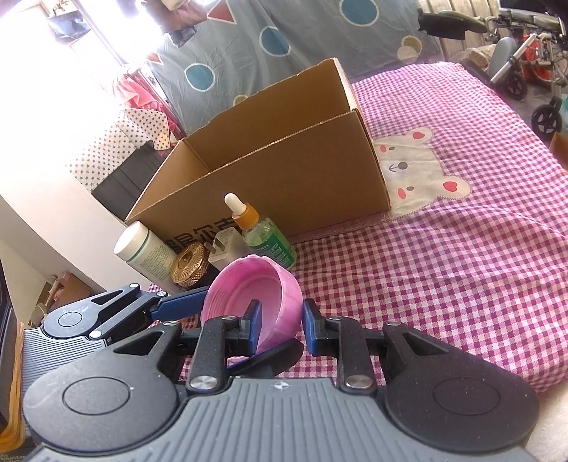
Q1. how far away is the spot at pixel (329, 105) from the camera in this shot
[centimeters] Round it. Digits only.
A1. 35

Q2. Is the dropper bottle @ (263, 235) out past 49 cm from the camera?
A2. No

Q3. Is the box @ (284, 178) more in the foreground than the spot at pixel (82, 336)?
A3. No

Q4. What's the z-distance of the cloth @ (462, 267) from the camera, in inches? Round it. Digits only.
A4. 7

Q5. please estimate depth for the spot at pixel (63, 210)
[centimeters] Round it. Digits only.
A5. 71

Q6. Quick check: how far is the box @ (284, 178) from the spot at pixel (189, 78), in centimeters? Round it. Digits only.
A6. 164

